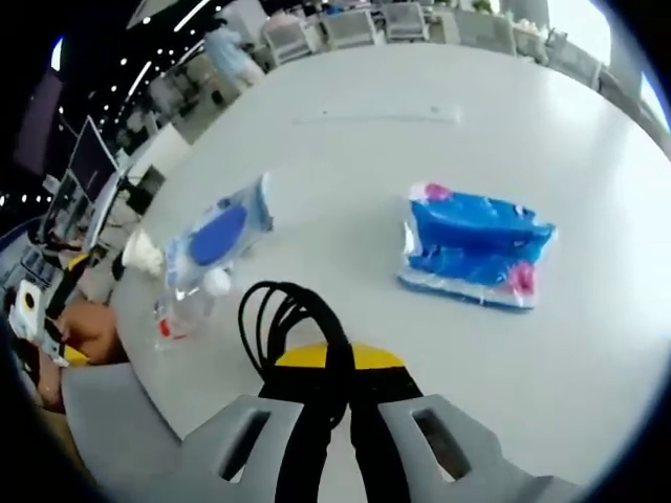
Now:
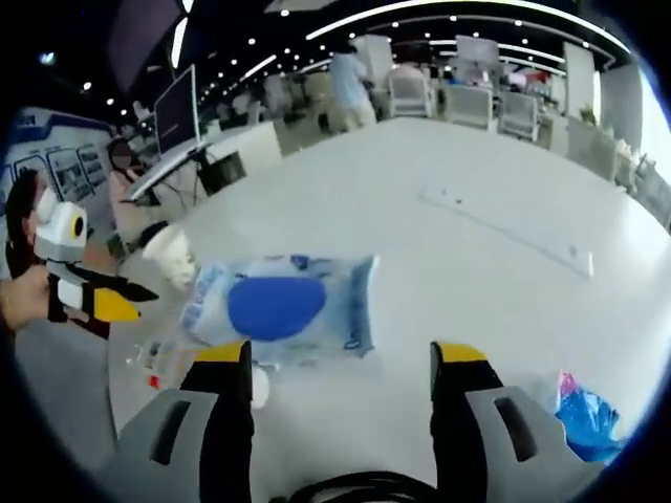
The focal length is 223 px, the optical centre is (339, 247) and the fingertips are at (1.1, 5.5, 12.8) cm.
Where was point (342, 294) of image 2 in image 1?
[253, 204]
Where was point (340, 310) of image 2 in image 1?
[254, 213]
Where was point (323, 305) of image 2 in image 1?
[244, 217]
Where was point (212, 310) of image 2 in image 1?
[183, 266]
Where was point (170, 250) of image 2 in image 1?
[139, 248]
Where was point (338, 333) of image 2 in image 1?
[257, 226]
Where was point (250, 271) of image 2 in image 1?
[196, 228]
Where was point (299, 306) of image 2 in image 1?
[232, 227]
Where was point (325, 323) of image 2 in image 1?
[249, 225]
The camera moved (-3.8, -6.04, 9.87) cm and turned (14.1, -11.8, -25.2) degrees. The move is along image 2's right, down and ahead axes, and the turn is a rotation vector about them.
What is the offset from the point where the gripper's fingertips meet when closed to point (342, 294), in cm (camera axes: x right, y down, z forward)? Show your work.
Match in image 1: (253, 204)
Lens distortion: too large to triangulate
Depth by eye ≈ 20.2 cm
Right of the camera = (x − centre x) × depth / focal length = (342 − 339) × 20.2 / 223 = 0.3 cm
Down from the camera = (y − centre y) × depth / focal length = (294 − 247) × 20.2 / 223 = 4.3 cm
From the fingertips = (right, down, depth) − fingertips = (0.3, 4.3, 20.2) − (1.1, 5.5, 12.8) = (-0.8, -1.2, 7.4) cm
If I closed now, would that point be between the fingertips? no
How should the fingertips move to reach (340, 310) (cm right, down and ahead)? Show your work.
Match in image 1: (254, 213)
Lens distortion: too large to triangulate
Depth by eye ≈ 19.0 cm
Right of the camera = (x − centre x) × depth / focal length = (340 − 339) × 19.0 / 223 = 0.1 cm
Down from the camera = (y − centre y) × depth / focal length = (310 − 247) × 19.0 / 223 = 5.4 cm
From the fingertips = (right, down, depth) − fingertips = (0.1, 5.4, 19.0) − (1.1, 5.5, 12.8) = (-1.0, -0.1, 6.2) cm
If I closed now, would that point be between the fingertips? no
